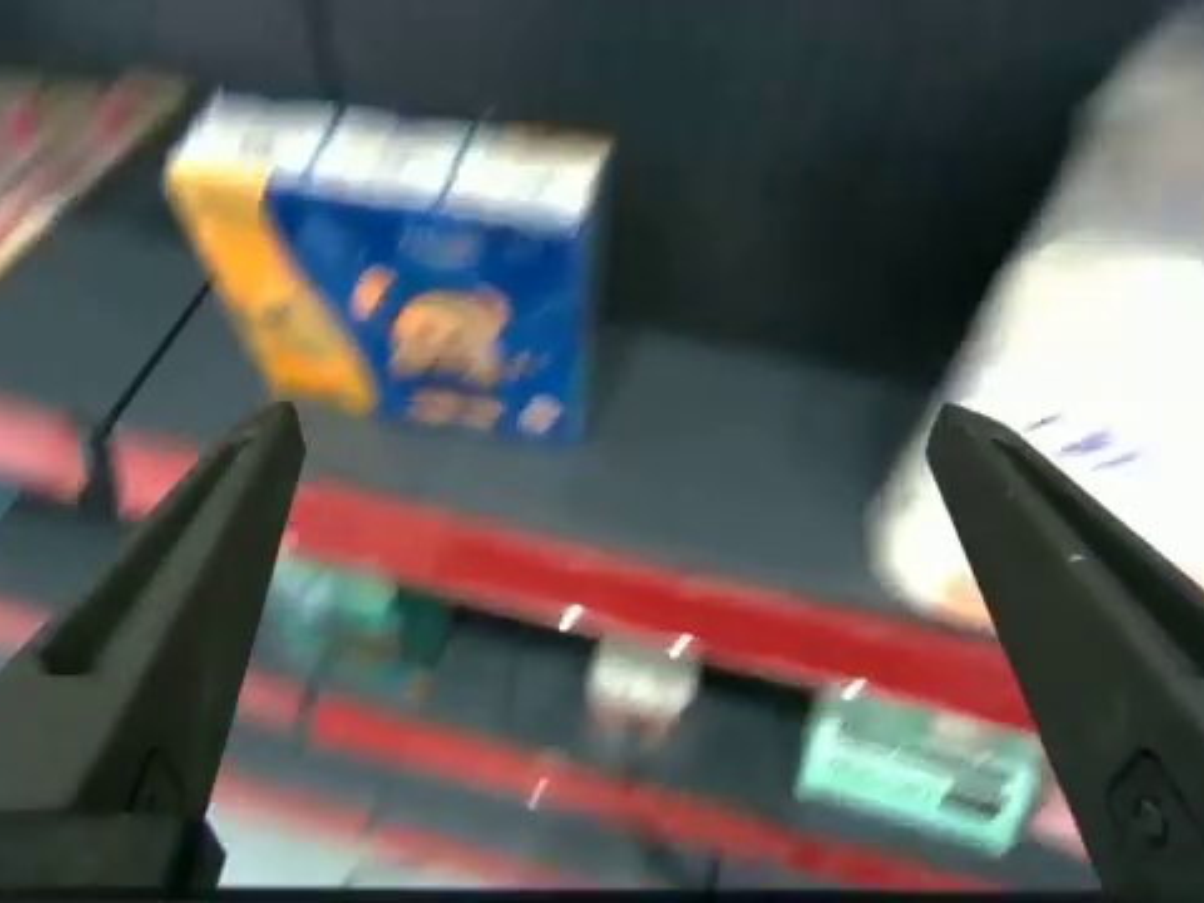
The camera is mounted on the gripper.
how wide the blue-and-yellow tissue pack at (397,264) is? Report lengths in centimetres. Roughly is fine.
17
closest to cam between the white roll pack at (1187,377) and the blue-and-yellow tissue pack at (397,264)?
white roll pack
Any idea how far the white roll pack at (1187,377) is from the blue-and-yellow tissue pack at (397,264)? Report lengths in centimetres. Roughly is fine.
26
